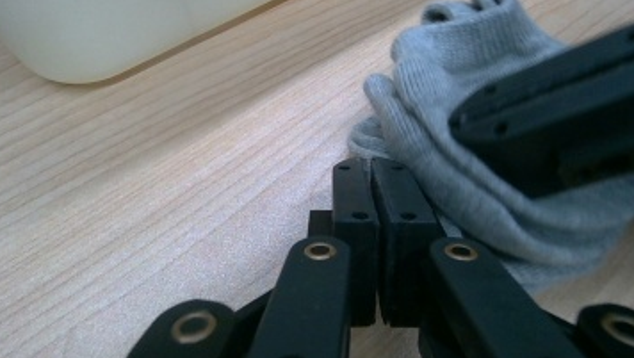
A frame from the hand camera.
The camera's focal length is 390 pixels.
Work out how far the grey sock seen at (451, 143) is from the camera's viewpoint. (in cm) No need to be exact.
8 centimeters
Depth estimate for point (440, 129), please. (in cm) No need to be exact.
8 centimeters
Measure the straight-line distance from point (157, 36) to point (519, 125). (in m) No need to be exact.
0.13 meters
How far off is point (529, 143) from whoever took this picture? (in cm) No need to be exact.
7 centimeters
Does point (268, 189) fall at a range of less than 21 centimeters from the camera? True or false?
True
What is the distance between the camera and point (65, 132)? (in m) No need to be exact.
0.13 meters
